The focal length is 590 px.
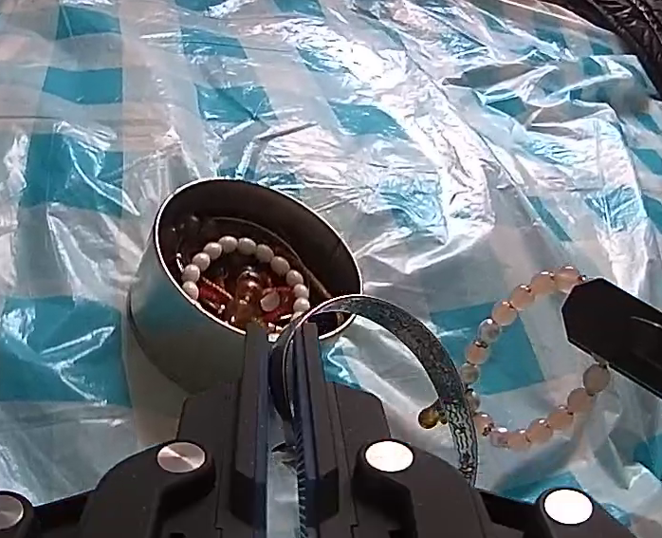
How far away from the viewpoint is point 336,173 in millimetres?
380

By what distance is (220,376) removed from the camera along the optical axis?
23.5 cm

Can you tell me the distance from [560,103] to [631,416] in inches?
16.64

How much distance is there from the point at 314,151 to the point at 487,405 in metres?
0.202

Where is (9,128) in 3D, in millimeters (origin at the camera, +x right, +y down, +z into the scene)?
(-181, -76, 288)

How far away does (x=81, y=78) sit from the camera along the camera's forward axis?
365 mm

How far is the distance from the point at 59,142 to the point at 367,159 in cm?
20.9

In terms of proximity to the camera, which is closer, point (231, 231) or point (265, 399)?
point (265, 399)

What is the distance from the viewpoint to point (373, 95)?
495 millimetres

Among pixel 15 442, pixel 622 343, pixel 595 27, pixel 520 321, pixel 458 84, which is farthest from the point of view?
pixel 595 27

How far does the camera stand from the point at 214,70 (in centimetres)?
44.2

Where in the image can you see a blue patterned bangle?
(430, 351)

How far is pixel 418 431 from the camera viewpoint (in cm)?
26.2

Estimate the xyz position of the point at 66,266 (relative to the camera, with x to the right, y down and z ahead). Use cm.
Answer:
(-12.1, 0.1, 25.0)

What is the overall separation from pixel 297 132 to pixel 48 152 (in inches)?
6.95

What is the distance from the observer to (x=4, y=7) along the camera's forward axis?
1.349 ft

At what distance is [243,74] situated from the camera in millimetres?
451

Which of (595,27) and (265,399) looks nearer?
(265,399)
